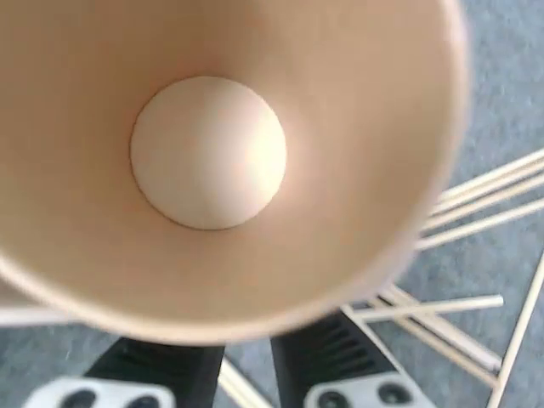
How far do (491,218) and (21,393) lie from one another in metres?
0.298

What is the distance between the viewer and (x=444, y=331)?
247mm

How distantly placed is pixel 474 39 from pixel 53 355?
33.2 centimetres

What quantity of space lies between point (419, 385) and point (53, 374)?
8.38 inches

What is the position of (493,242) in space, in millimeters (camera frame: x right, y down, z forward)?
(150, 28, 259)

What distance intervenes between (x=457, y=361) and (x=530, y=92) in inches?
7.67

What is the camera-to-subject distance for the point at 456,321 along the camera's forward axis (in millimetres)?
249

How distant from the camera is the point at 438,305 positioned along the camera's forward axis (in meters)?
0.247

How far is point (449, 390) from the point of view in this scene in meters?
0.247

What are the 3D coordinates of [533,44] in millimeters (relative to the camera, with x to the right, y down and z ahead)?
(193, -114, 281)

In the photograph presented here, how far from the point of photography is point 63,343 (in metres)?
0.207

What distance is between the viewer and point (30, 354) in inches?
7.99

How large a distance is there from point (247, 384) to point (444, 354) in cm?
12.7

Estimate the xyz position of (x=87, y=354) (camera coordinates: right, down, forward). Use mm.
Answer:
(-98, 83, 209)

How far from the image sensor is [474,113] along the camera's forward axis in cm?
26.8

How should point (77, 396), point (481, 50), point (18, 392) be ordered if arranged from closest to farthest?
point (77, 396) → point (18, 392) → point (481, 50)

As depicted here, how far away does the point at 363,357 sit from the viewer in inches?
3.38

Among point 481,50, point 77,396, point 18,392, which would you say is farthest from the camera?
point 481,50

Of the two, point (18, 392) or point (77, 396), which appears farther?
point (18, 392)

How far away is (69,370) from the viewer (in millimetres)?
207

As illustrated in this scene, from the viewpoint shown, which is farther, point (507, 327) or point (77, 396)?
point (507, 327)

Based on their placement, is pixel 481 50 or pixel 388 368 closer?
pixel 388 368

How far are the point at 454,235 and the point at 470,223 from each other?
14 millimetres
